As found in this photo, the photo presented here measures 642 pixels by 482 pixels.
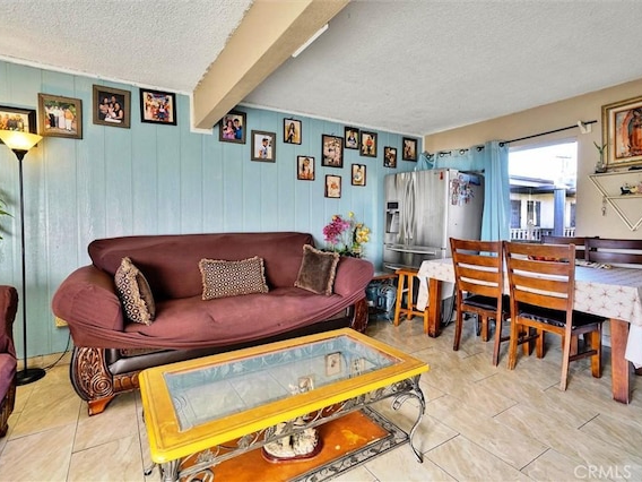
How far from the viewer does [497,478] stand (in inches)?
56.1

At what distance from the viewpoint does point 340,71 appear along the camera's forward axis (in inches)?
103

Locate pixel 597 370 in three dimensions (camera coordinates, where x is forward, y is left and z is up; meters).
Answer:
(2.32, -1.84, -0.86)

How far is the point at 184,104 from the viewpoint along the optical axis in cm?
294

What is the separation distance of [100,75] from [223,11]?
1.40 meters

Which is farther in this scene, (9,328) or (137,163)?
(137,163)

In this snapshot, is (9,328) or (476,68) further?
(476,68)

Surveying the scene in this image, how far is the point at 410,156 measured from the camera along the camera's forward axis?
4.51m

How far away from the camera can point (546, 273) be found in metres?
2.18

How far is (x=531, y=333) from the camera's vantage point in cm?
297

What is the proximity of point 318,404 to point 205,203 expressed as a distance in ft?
7.53

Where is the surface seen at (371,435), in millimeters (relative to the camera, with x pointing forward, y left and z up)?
(1649, -239, -930)

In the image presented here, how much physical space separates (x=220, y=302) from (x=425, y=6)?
216 centimetres

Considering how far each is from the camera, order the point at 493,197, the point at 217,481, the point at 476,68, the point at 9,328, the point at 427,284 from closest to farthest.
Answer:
the point at 217,481, the point at 9,328, the point at 476,68, the point at 427,284, the point at 493,197

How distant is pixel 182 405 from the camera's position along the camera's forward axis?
50.0 inches

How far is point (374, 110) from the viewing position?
353 centimetres

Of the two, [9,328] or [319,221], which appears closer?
[9,328]

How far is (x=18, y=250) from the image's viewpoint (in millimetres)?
2395

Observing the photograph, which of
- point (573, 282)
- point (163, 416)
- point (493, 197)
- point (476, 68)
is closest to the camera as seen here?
point (163, 416)

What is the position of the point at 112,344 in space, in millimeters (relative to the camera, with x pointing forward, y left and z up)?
(1855, 1148, -568)

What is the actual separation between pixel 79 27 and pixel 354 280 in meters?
2.41

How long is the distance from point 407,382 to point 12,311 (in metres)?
1.96

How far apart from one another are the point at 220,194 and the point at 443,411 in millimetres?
2441
